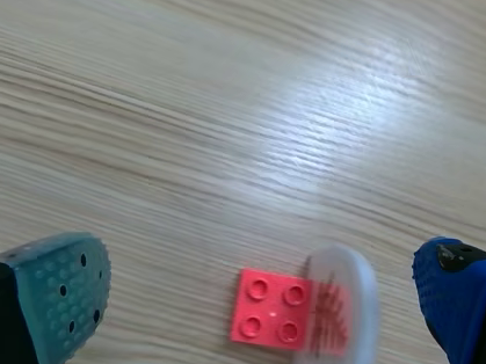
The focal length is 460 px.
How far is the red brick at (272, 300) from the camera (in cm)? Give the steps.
Actual span: about 3.4 cm
Edges: (265, 347), (276, 274)
Apparent span = sqrt((276 - 265)^2 + (347 - 274)^2) = 74 px
Depth = focal length * actual span / apparent span = 460 * 3.4 / 74 = 21.1 cm
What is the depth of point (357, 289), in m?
0.149
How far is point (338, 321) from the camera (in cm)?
16.5
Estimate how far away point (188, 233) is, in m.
0.224
